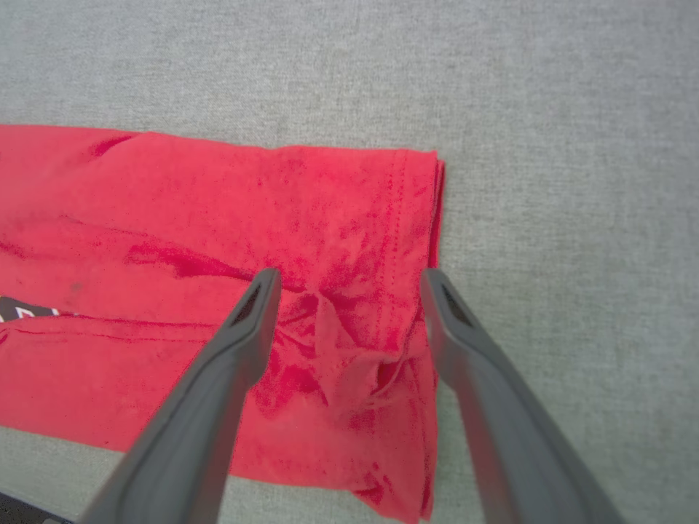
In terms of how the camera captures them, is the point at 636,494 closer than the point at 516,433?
No

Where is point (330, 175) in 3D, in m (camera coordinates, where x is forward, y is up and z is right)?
(0.143, 0.035, -0.008)

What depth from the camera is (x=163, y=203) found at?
153 mm

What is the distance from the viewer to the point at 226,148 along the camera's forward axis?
15.3 centimetres

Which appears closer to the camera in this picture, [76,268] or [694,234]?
[694,234]

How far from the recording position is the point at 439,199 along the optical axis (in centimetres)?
14.4

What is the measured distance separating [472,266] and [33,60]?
286mm

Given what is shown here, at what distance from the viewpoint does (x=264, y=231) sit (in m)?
0.144

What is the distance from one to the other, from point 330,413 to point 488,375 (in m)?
0.077

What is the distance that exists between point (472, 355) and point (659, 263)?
10.3 cm

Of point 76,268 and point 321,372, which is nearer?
point 321,372

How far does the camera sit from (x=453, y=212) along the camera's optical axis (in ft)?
0.467

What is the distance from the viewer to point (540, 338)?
131mm

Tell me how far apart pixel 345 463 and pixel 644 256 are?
0.135m

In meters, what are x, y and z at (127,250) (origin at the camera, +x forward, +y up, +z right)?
(0.158, 0.005, -0.101)

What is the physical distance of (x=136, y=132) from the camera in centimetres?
17.1

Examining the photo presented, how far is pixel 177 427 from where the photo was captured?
6.2cm

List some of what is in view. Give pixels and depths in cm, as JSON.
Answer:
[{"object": "garment", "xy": [174, 211], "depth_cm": 15.2}]
